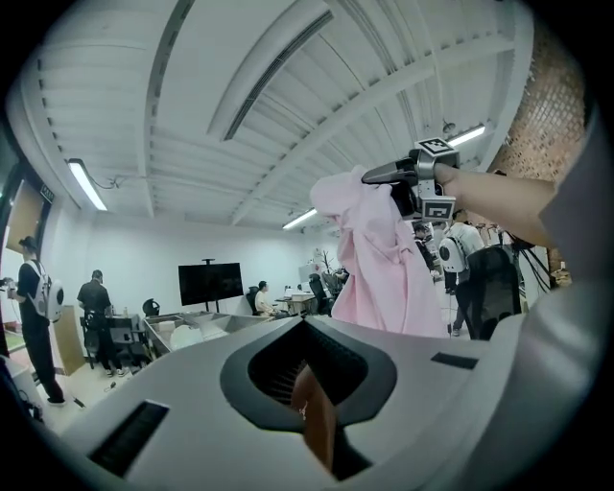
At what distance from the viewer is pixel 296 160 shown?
1.817m

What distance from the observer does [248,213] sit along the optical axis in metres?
3.436

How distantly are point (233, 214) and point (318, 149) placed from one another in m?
2.503

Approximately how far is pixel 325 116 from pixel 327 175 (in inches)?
47.67

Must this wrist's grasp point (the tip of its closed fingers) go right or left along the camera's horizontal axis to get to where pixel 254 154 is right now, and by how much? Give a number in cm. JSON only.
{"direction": "left", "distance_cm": 69.1}

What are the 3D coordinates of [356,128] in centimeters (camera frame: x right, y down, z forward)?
(71.1, -151.5, 160.0)

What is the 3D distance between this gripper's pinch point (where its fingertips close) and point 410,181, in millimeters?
262

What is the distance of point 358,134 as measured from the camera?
5.584ft

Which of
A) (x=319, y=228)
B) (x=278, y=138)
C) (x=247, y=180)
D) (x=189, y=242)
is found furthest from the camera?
(x=319, y=228)

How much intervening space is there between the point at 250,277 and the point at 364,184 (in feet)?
12.028

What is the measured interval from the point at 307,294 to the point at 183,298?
256.8cm

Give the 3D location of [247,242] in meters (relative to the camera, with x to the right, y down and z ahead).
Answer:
(-1.472, 0.022, 3.704)

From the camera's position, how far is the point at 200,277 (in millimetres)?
2323

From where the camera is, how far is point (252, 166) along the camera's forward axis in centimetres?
201.2

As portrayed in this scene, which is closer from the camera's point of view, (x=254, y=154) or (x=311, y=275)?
(x=254, y=154)

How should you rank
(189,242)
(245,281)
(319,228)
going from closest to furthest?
(189,242)
(245,281)
(319,228)

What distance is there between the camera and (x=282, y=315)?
9.807 feet

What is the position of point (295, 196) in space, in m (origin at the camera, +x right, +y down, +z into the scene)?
(-0.190, -1.005, 3.128)

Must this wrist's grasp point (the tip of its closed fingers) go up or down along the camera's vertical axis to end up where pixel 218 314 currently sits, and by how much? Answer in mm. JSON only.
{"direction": "down", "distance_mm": 437}

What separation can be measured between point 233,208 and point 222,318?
2.878 meters

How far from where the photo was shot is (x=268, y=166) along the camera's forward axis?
208.3 cm

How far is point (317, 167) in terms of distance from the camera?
2.315 m

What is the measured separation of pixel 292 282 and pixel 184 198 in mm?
3502

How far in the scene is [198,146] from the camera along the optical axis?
1.391 m

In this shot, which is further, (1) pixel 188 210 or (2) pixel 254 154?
(1) pixel 188 210

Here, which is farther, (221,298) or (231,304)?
(231,304)

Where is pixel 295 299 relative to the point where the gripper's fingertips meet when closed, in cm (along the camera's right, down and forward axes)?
(-20.2, 126.8, 302.6)
